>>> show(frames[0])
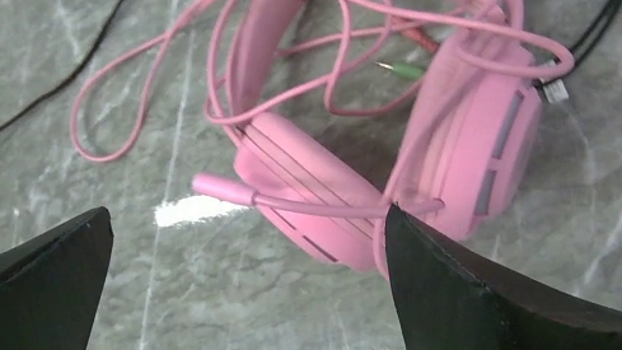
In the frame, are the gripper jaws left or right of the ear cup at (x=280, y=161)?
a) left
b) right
a)
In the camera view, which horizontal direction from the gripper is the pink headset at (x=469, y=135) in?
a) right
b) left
a)
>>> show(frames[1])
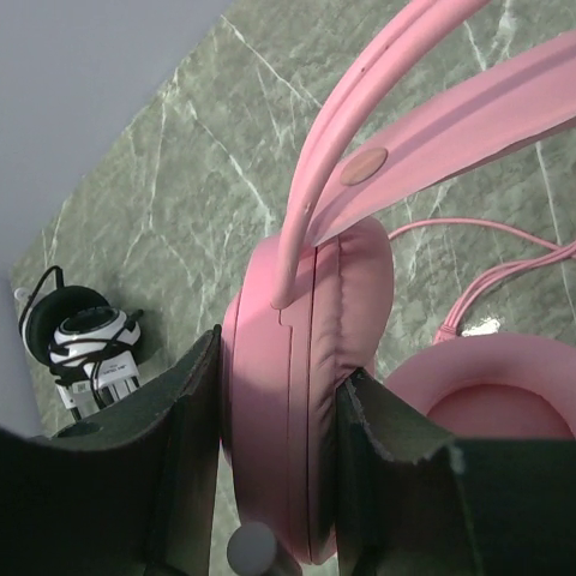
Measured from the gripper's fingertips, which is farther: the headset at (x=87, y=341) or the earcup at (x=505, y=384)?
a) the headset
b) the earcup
a)
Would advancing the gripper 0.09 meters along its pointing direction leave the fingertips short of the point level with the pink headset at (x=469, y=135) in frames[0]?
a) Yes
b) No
b)
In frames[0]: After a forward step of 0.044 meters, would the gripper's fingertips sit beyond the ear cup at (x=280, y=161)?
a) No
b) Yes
a)
